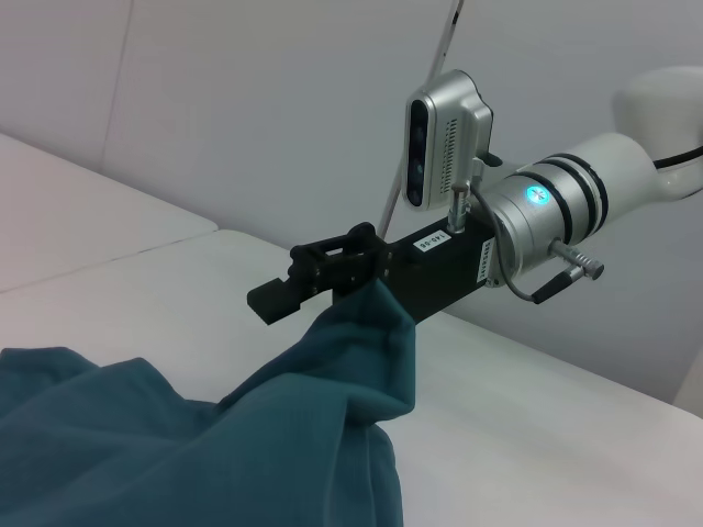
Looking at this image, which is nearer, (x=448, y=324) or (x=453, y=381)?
(x=453, y=381)

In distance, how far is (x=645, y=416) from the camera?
2.146ft

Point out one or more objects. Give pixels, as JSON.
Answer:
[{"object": "cloth", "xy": [220, 461]}]

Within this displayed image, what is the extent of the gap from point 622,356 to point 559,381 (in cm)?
10.2

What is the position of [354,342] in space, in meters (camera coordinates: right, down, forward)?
(0.005, 0.040, 0.363)

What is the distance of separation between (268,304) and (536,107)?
0.439m

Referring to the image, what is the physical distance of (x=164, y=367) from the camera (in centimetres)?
47.2

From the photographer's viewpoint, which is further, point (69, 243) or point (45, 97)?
point (45, 97)

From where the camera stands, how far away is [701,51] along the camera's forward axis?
2.043 feet

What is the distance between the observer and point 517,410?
0.583 m

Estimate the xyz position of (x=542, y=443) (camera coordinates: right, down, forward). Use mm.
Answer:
(158, 140, 537)

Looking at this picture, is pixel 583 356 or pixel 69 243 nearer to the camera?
pixel 69 243

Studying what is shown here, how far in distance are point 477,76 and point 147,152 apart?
1.393 ft

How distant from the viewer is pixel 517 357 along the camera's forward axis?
0.706 meters

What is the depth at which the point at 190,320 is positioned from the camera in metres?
0.555

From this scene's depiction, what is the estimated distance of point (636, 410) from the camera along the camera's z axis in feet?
2.175

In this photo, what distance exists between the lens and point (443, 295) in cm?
40.4

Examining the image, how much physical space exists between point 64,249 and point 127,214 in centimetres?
15.7
